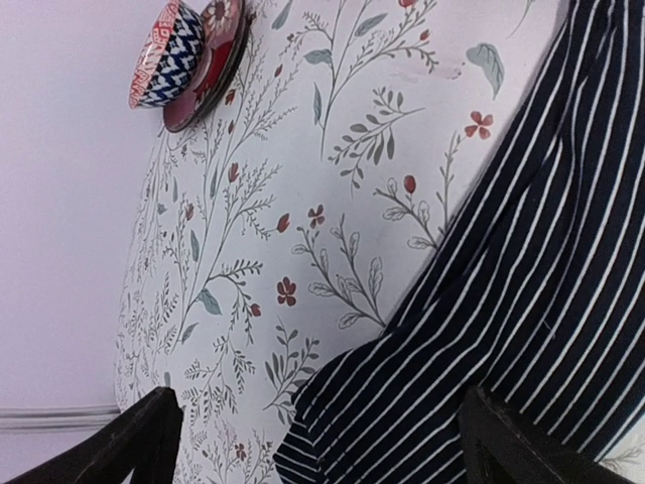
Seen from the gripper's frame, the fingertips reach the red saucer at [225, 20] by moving 9 centimetres left, 15 centimetres up and 27 centimetres forward.
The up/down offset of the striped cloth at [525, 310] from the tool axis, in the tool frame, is 3 centimetres up.
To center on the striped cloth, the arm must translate right.
